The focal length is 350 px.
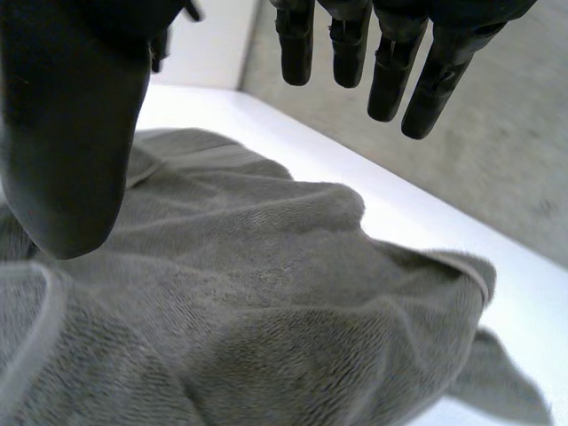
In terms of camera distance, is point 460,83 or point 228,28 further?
point 228,28

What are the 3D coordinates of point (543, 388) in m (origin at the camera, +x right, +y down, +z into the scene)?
(0.236, 0.160, 0.311)

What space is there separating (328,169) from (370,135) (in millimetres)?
186

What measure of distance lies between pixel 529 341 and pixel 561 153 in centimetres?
33.5

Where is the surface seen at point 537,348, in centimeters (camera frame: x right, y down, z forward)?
(26.5, 14.3, 35.8)

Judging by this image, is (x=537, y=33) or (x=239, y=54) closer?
(x=537, y=33)

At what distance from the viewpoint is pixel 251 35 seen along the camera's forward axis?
0.937 m

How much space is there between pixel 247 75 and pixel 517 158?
0.698 m

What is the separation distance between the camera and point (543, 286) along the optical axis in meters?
0.483

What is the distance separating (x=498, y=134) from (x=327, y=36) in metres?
0.419

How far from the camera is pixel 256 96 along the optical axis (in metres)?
0.969

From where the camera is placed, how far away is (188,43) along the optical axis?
0.824 meters

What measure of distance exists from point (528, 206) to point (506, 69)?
0.229 metres

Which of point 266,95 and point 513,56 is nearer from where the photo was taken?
point 513,56

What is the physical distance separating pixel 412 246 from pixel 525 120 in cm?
30.9

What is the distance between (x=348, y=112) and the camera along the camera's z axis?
2.564 feet

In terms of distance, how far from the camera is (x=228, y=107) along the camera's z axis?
2.639ft

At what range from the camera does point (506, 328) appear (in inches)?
14.72

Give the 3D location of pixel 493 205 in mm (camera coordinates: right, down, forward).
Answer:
(377, -8, 614)

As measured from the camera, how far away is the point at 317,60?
814 millimetres

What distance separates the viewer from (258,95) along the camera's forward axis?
37.92 inches
